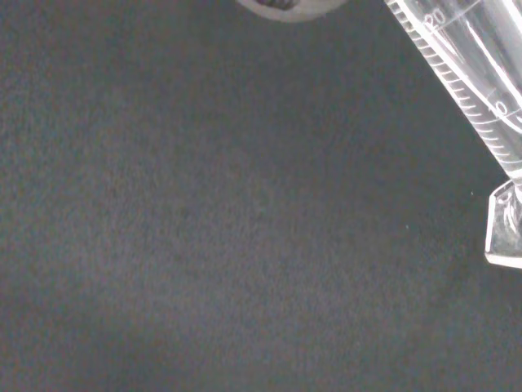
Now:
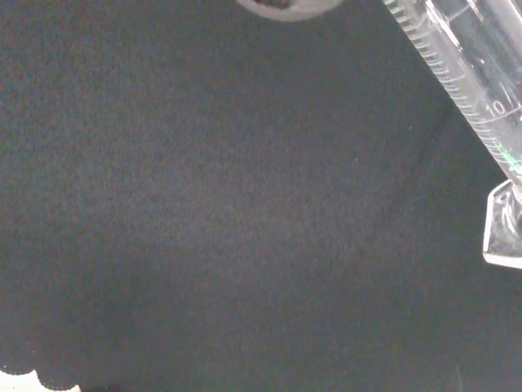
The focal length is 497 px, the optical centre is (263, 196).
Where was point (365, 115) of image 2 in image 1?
[416, 176]
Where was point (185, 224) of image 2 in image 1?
[210, 288]
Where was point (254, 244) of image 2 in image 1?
[287, 318]
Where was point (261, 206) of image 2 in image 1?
[295, 273]
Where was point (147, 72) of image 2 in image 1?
[177, 122]
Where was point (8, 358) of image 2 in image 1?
out of view
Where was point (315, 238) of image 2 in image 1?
[357, 317]
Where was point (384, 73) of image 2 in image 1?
[438, 129]
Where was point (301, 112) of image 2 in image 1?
[341, 169]
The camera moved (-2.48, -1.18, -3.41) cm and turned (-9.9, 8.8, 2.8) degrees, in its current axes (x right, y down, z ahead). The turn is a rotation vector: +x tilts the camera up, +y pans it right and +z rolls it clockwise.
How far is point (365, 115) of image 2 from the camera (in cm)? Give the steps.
In image 1: (416, 176)
Lens distortion: small
Corrected for the turn = (416, 176) rotated by (9.9, -8.8, -2.8) degrees = (335, 85)
Disparity in x = 335 - 365 = -30 px
Pixels from centre = 335 - 263 = 72 px
Depth = (focal length * move right - pixels from centre * move ahead) / disparity = (497 * (-2.48) - 72 * (-3.41)) / (-30) = (-1232.56 - (-245.52)) / (-30) = -987.04 / (-30) = 32.9 cm
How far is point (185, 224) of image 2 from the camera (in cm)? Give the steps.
In image 1: (210, 288)
Lens distortion: small
Corrected for the turn = (210, 288) rotated by (9.9, -8.8, -2.8) degrees = (135, 207)
Disparity in x = 135 - 185 = -50 px
Pixels from centre = 135 - 263 = -128 px
Depth = (focal length * move right - pixels from centre * move ahead) / disparity = (497 * (-2.48) - (-128) * (-3.41)) / (-50) = (-1232.56 - 436.48) / (-50) = -1669.04 / (-50) = 33.4 cm
